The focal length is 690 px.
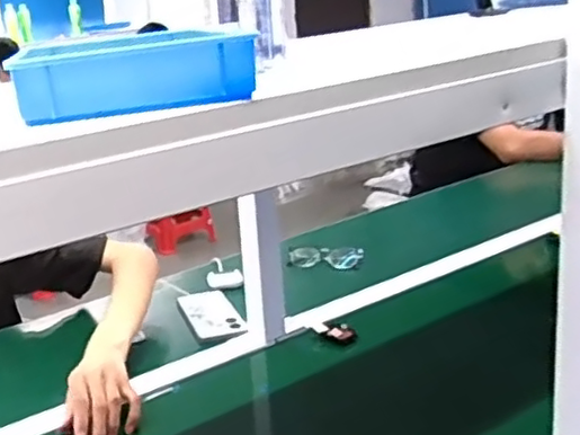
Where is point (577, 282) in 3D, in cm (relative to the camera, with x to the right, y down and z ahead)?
(23.3, 5.4, 67.0)

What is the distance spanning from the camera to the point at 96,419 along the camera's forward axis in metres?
0.787

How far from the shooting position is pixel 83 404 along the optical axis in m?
0.794

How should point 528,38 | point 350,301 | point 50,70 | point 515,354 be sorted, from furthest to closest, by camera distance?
point 350,301, point 515,354, point 528,38, point 50,70

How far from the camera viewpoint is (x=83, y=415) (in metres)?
0.786

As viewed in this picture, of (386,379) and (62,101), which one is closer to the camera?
(62,101)

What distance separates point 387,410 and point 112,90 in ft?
2.610

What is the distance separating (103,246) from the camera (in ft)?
3.649

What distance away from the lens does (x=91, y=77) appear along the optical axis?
0.380 meters

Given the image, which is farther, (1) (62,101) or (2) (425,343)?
(2) (425,343)

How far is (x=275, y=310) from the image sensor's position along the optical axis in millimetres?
1035

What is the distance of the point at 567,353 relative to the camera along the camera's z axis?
69.5cm

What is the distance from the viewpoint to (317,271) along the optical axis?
1368 mm

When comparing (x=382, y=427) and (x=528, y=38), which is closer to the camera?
(x=528, y=38)

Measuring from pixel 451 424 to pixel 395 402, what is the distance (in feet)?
0.241

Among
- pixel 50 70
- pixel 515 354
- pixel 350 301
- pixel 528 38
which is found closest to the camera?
pixel 50 70

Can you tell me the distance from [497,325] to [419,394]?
0.153m

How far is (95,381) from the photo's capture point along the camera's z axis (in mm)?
821

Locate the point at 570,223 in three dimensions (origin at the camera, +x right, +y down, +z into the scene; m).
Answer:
(0.226, 0.004, 0.663)

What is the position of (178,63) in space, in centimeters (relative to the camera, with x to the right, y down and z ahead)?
(-6.5, -8.9, 39.4)

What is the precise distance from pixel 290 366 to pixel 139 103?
0.743 m

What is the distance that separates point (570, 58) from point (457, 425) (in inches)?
23.21

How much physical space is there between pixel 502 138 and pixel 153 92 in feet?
6.159
